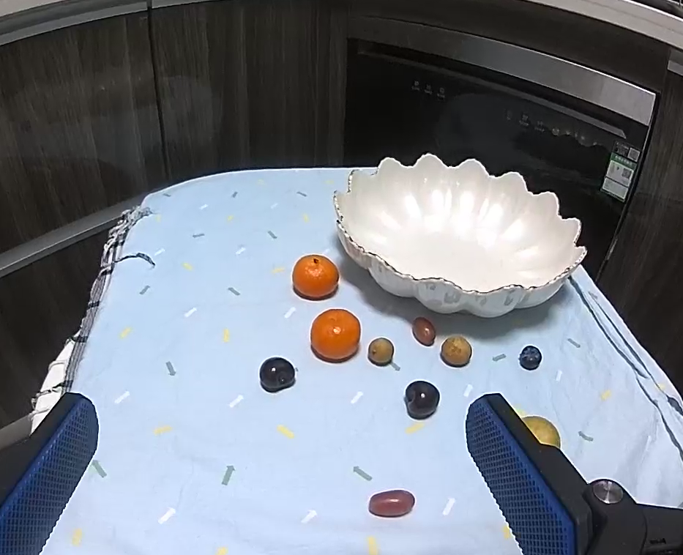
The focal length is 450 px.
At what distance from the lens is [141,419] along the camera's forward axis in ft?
1.04

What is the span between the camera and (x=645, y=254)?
0.59 m

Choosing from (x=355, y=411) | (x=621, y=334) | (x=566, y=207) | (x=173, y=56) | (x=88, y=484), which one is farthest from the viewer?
(x=566, y=207)

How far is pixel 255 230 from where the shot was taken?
54.6 cm

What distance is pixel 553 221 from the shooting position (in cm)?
50.3

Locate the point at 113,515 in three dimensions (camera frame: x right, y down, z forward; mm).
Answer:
(-151, 168, 248)

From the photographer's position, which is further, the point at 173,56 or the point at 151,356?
the point at 173,56

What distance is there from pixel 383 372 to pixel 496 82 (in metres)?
0.53

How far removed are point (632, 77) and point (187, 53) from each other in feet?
2.24

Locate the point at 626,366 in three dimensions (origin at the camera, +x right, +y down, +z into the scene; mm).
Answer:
(293, 89, 382)

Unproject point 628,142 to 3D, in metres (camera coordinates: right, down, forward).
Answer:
(0.429, -0.191, 0.539)

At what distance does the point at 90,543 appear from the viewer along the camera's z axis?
228 millimetres

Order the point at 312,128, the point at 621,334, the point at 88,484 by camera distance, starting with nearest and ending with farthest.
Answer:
1. the point at 88,484
2. the point at 621,334
3. the point at 312,128

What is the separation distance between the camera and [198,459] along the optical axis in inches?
11.70

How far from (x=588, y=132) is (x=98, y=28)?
2.416 feet

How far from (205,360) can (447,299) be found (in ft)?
0.72

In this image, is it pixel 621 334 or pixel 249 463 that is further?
pixel 621 334

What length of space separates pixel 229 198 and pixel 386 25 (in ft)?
1.49

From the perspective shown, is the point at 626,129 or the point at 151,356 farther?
the point at 626,129

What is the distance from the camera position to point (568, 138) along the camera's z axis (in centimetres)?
61.2

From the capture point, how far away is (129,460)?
0.940ft

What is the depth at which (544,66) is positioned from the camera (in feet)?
1.90

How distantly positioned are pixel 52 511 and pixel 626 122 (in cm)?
71.9
